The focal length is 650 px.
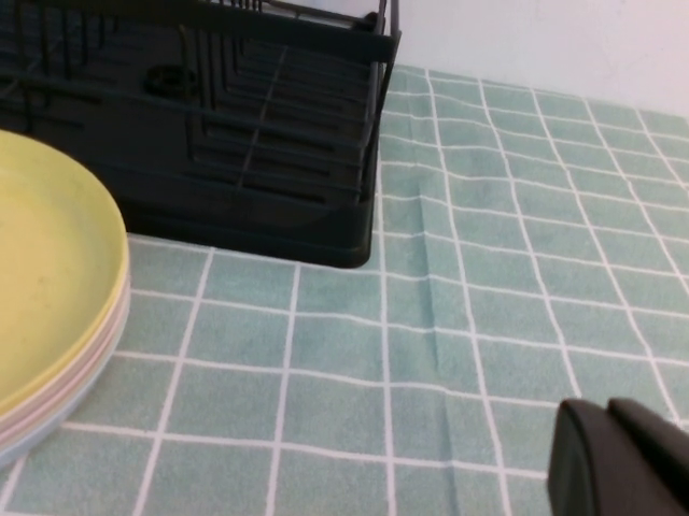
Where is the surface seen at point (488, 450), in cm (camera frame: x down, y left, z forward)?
(8.1, -6.7, 28.7)

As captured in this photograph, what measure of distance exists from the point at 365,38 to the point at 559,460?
8.70 inches

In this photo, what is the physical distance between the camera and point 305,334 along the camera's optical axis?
32.0 centimetres

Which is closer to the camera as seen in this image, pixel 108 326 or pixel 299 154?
pixel 108 326

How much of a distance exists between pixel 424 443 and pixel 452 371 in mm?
46

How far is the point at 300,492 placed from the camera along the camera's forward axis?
10.17 inches

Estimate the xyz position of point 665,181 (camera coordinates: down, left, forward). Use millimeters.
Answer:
(-66, -256, 510)

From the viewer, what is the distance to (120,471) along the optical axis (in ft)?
0.831

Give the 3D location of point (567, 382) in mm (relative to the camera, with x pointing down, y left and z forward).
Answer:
(58, -116, 327)

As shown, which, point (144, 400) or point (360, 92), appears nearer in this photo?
point (144, 400)

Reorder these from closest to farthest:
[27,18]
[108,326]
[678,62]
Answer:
[108,326] < [27,18] < [678,62]

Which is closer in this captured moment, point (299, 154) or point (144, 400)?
point (144, 400)

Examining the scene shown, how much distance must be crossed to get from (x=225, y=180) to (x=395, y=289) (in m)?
0.122

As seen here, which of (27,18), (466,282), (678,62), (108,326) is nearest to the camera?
(108,326)

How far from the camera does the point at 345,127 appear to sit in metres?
0.464

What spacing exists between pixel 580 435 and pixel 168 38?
50.0cm

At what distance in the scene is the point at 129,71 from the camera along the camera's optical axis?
0.475m

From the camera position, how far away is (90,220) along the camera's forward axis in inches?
12.15

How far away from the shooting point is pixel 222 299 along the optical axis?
329 millimetres

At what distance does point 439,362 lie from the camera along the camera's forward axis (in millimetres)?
321

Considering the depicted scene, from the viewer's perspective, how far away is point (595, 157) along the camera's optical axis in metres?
0.520

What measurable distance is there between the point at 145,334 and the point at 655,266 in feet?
1.032

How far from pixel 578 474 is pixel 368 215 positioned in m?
0.267
